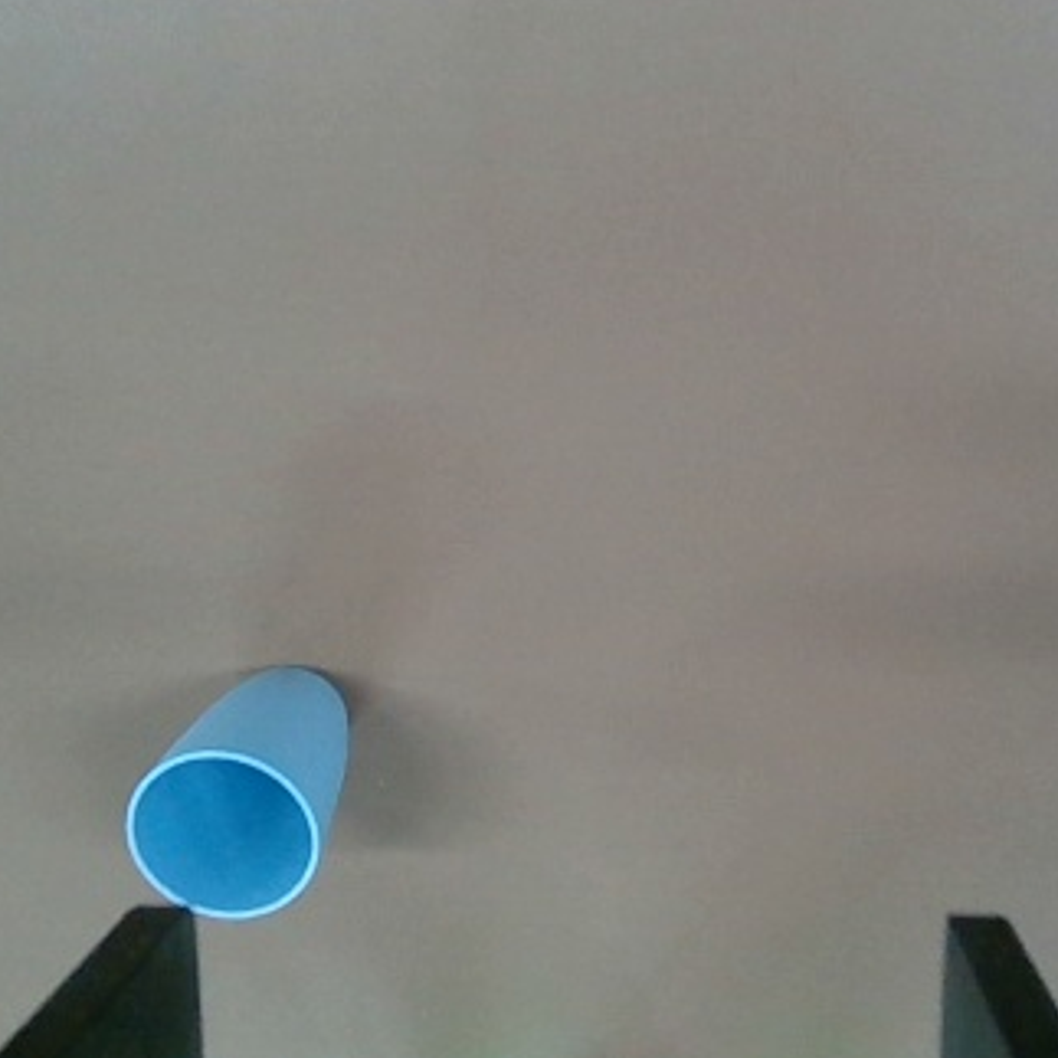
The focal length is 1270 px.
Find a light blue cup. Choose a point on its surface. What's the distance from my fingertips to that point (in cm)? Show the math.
Where the fingertips would meet: at (583, 944), depth: about 16.4 cm
Light blue cup: at (234, 813), depth: about 56.5 cm
Forward = object depth - fingertip depth = 56.5 - 16.4 = 40.1 cm
Right of the fingertips: about -18.2 cm
Down from the fingertips: about 8.8 cm
Total distance = sqrt(forward^2 + right^2 + down^2) = sqrt(40.1^2 + (-18.2)^2 + 8.8^2) = 44.9 cm
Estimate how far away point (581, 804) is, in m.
0.626
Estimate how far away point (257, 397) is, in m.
0.562
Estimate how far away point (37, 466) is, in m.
0.572
